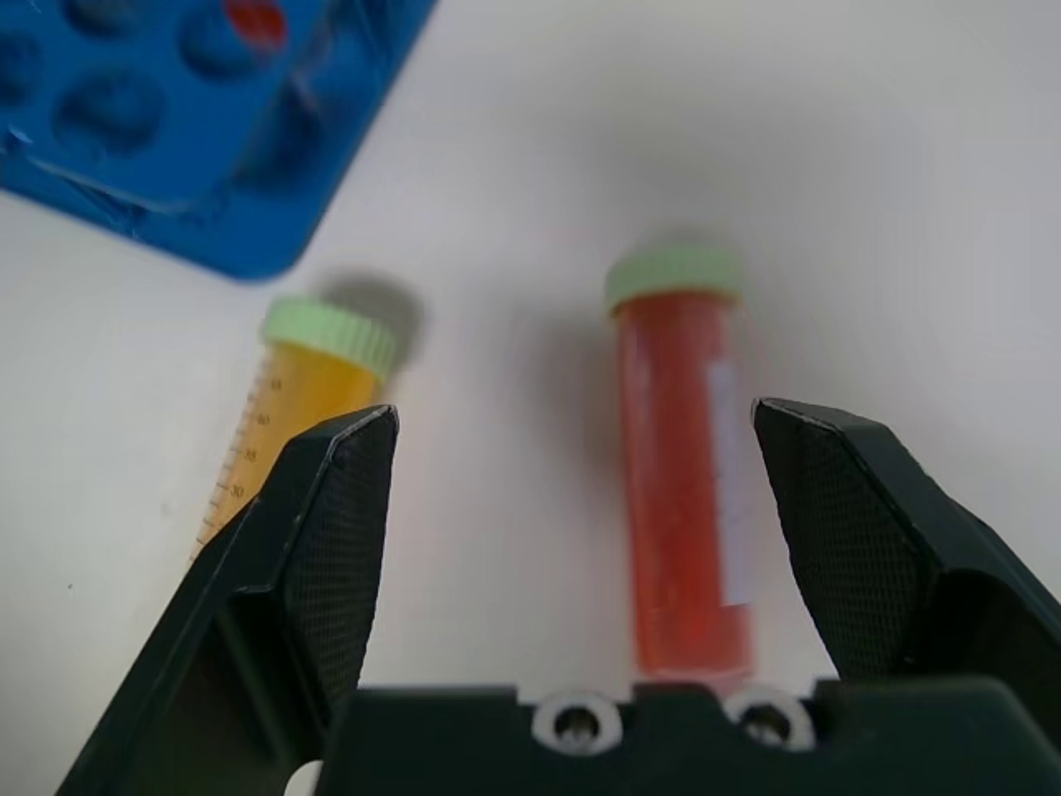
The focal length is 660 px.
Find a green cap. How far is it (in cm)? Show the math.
Position in the image: (310, 324)
Edge pixels: (270, 314), (396, 355)
Apparent size = sqrt((396 - 270)^2 + (355 - 314)^2) = 133 px
Physical size: about 3.4 cm
Depth = focal length * physical size / apparent size = 660 * 3.4 / 133 = 16.9 cm
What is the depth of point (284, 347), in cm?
16.7
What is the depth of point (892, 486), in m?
0.069
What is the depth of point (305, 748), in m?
0.069
